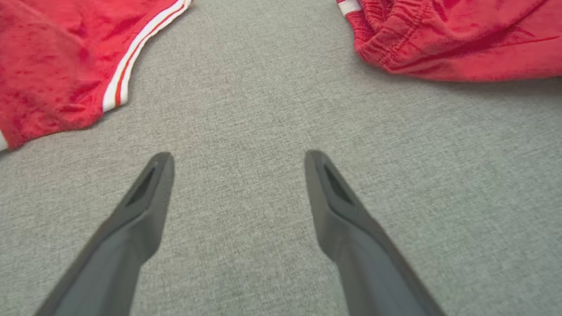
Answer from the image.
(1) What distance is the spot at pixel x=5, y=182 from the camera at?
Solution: I'd say 0.169 m.
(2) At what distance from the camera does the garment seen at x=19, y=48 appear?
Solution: The depth is 0.175 m.
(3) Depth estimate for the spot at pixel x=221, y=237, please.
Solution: About 0.157 m from the camera.
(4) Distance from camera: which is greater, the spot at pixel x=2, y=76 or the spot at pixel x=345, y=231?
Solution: The farther one is the spot at pixel x=2, y=76.
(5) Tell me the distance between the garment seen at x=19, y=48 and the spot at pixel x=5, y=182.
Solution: Around 0.083 m, point to point.
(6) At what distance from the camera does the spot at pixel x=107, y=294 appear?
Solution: I'd say 0.060 m.
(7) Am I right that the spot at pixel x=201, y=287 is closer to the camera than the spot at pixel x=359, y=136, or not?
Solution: yes
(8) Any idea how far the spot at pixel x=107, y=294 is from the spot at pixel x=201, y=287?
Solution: About 0.090 m apart.
